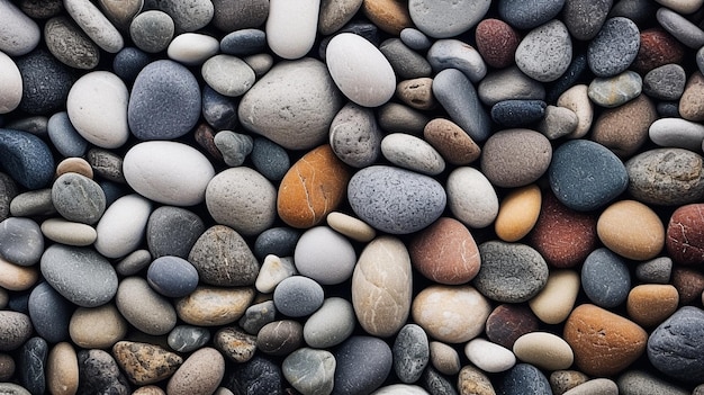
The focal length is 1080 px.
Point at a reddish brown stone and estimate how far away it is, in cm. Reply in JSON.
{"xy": [563, 233], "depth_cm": 56.7}
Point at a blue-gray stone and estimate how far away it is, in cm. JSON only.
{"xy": [396, 198], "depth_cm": 55.6}
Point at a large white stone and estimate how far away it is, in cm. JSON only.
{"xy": [168, 172], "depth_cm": 56.2}
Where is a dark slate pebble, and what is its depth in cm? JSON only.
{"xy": [163, 101], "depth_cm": 56.4}
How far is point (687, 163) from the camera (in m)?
0.548
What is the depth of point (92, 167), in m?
0.570
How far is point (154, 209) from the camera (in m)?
0.577
